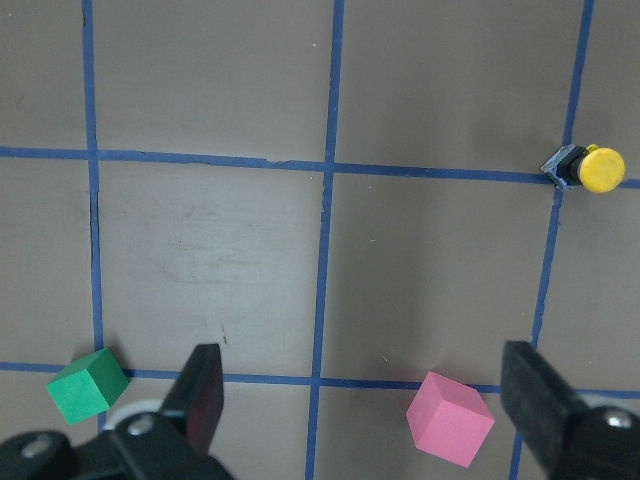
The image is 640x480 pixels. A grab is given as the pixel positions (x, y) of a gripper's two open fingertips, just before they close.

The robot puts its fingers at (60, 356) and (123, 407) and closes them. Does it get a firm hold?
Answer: Yes

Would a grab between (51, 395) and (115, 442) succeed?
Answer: No

